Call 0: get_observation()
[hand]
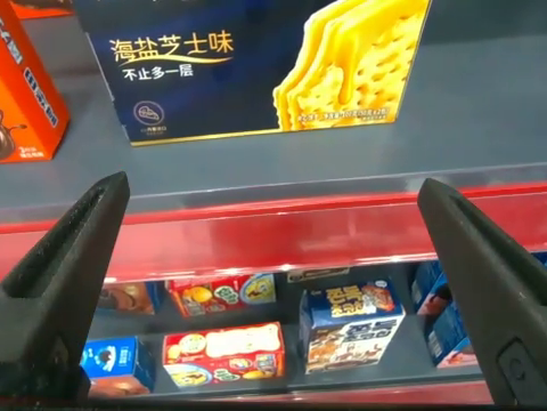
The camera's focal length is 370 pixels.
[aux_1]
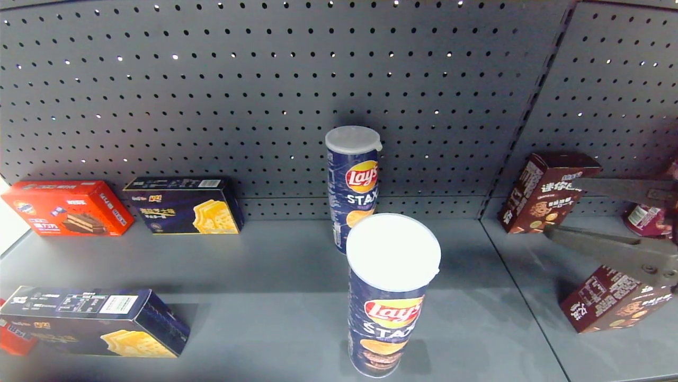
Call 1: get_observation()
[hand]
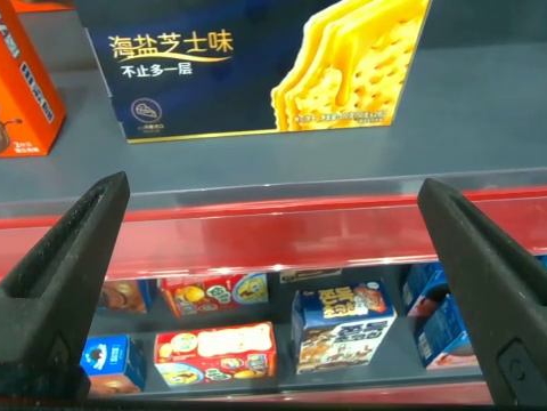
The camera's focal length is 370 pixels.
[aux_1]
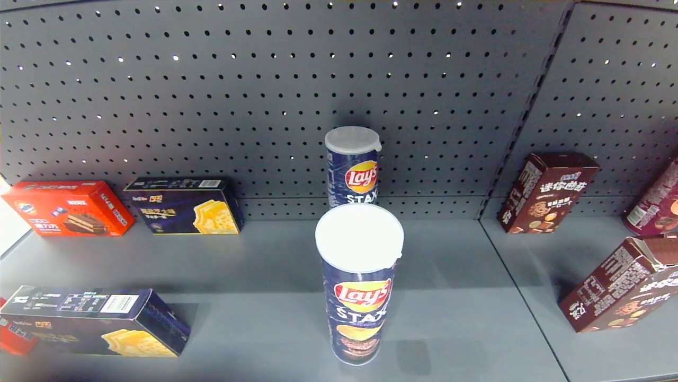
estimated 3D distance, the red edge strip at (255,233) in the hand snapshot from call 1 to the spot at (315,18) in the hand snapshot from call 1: 13.2 cm
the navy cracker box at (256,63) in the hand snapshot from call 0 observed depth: 24.0 cm
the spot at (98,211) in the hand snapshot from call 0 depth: 9.7 cm
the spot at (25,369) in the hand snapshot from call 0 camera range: 6.3 cm
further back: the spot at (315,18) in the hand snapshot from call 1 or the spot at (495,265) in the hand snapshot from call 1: The spot at (315,18) in the hand snapshot from call 1
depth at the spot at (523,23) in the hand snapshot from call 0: 37.2 cm
